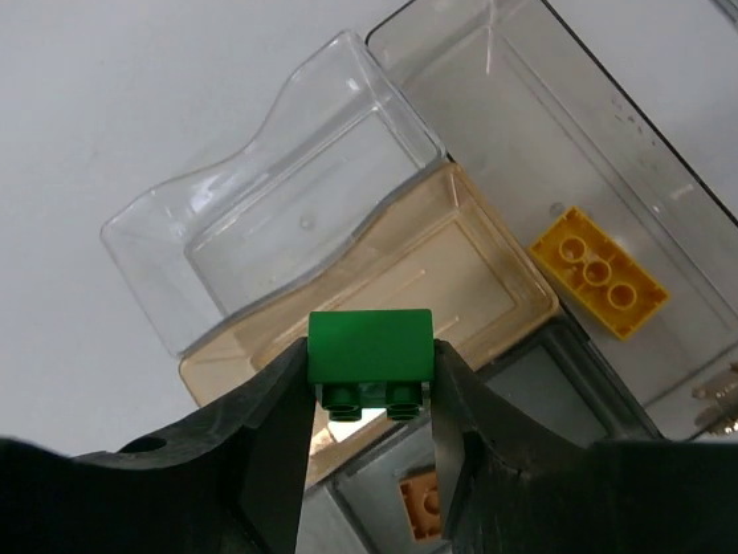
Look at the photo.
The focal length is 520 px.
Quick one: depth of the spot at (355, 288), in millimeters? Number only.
296
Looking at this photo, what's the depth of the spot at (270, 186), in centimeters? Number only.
31.6
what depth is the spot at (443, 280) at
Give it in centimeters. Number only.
28.7
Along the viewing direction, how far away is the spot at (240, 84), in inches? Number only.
13.0
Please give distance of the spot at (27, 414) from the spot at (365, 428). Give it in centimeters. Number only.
23.2
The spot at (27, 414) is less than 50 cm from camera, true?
Yes.
